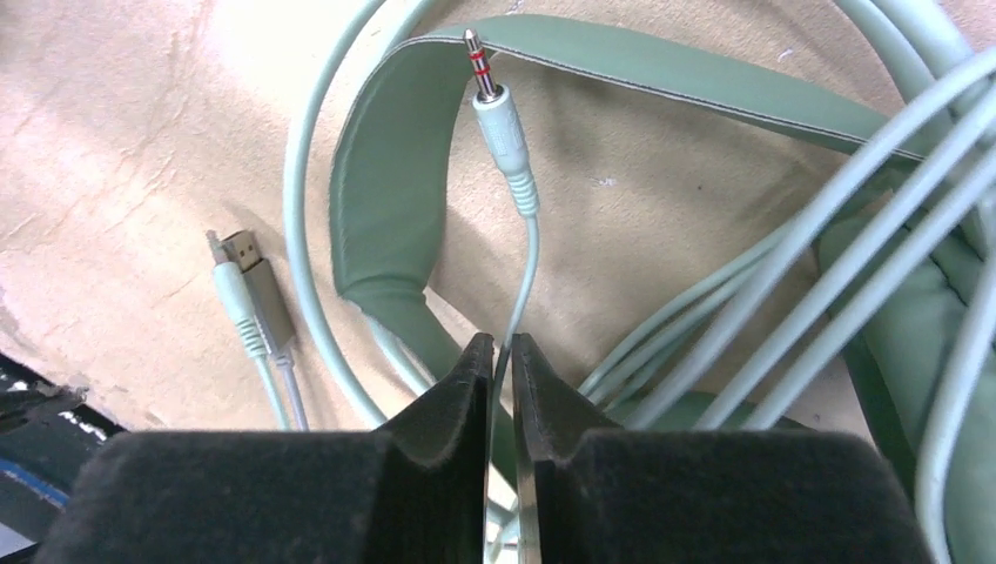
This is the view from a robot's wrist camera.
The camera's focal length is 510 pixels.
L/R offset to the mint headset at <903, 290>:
Right: 7.7 cm
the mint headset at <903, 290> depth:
9.6 cm
